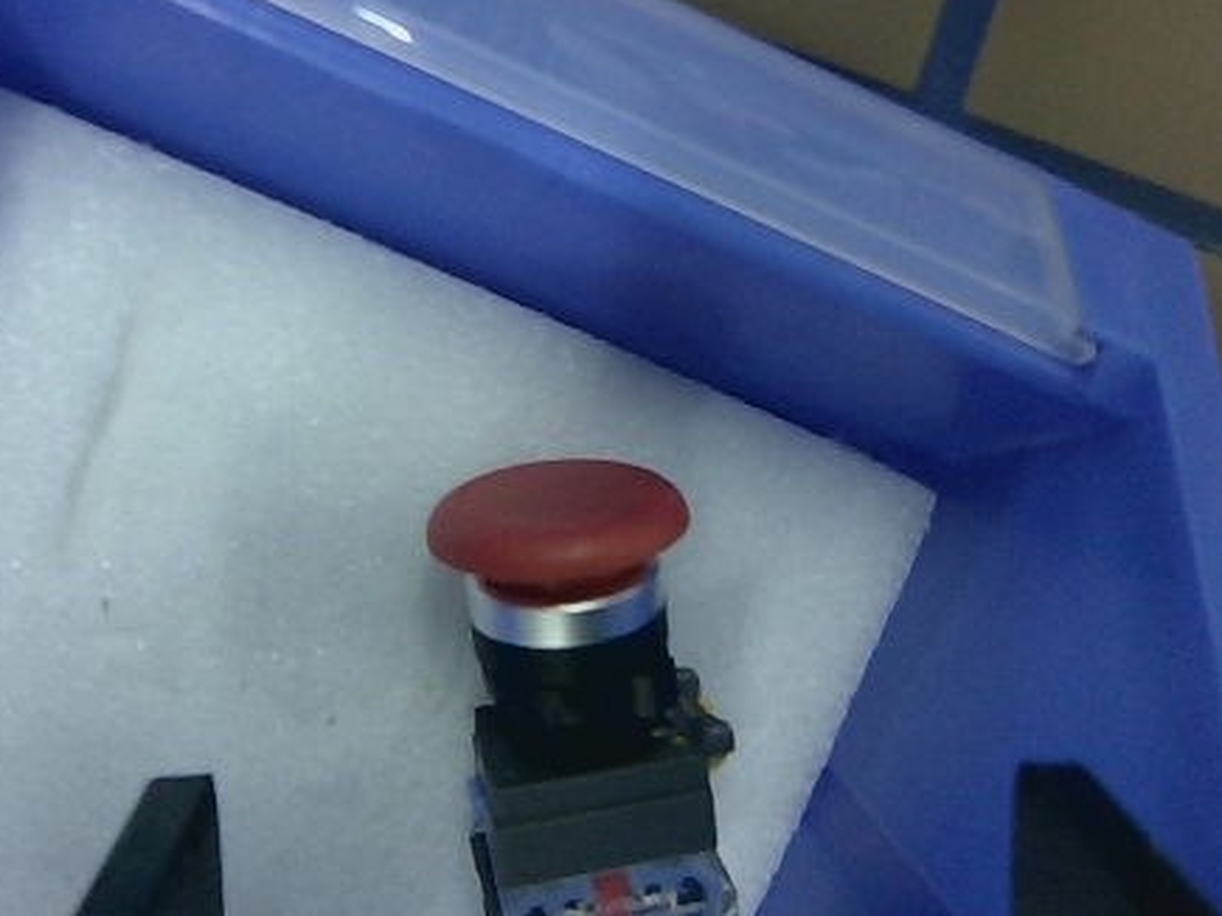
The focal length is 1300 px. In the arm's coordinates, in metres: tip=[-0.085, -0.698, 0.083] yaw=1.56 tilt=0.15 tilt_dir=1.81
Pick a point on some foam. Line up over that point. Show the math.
Foam: at (144, 428)
Going straight down, the gripper lands at: (569, 729)
Error right in the picture: about -0.060 m
Error up in the picture: about 0.041 m
Picture right, in the arm's axes = (cos(yaw), sin(yaw)) = (cos(1.56), sin(1.56)) = (0.011, 1.000)
Picture up, in the arm's axes = (-sin(yaw), cos(yaw)) = (-1.000, 0.011)
Move = error right * picture right + error up * picture up = -0.060 * (0.011, 1.000) + 0.041 * (-1.000, 0.011) = (-0.042, -0.060) m
Target = tip + move = (-0.085, -0.698) + (-0.042, -0.060) = (-0.127, -0.758) m
Distance to move = sqrt((-0.042)^2 + (-0.060)^2) = 0.073 m
Lined up before moving (within 0.02 m)? 0.073 >= 0.02, so no
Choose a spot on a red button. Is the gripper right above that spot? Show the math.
Red button: at (563, 529)
Going straight down, the gripper lands at: (569, 729)
Error right in the picture: about -0.001 m
Error up in the picture: about 0.029 m
Picture right, in the arm's axes = (cos(yaw), sin(yaw)) = (cos(1.56), sin(1.56)) = (0.011, 1.000)
Picture up, in the arm's axes = (-sin(yaw), cos(yaw)) = (-1.000, 0.011)
Move = error right * picture right + error up * picture up = -0.001 * (0.011, 1.000) + 0.029 * (-1.000, 0.011) = (-0.029, -0.001) m
Target = tip + move = (-0.085, -0.698) + (-0.029, -0.001) = (-0.114, -0.699) m
Distance to move = sqrt((-0.029)^2 + (-0.001)^2) = 0.029 m
Lined up (within 0.02 m)? 0.029 >= 0.02, so no
